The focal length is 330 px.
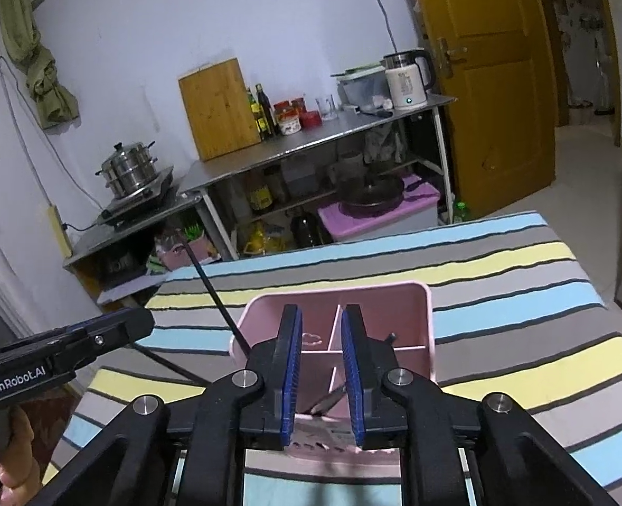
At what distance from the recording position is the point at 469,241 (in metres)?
0.467

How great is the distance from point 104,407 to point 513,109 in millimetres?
1944

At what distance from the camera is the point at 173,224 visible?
49.70 inches

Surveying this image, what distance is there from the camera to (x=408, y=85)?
1.112 m

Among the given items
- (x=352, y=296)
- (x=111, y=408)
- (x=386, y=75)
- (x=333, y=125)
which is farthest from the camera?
(x=333, y=125)

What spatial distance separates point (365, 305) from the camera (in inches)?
9.84

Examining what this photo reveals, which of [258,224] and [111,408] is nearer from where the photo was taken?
[111,408]

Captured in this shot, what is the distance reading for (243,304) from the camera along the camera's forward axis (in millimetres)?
504

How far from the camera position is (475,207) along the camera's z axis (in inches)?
61.81

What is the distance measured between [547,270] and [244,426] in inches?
16.81

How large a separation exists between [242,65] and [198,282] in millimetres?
1204

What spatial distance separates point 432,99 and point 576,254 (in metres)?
0.990

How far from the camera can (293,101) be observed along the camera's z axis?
1456 millimetres

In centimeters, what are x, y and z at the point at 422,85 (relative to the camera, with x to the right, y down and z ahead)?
(44.7, -66.5, 112.5)

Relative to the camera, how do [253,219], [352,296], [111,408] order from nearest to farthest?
1. [352,296]
2. [111,408]
3. [253,219]

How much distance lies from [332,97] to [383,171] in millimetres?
454

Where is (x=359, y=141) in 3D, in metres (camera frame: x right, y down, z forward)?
(0.242, -0.554, 1.553)

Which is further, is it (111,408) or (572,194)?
(572,194)

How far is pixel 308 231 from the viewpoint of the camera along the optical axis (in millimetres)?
1678

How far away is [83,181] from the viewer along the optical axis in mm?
1420

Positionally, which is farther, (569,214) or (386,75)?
(569,214)

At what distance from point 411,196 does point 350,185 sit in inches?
10.93

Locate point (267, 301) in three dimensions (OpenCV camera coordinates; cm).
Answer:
(-3.7, 4.2, 27.6)
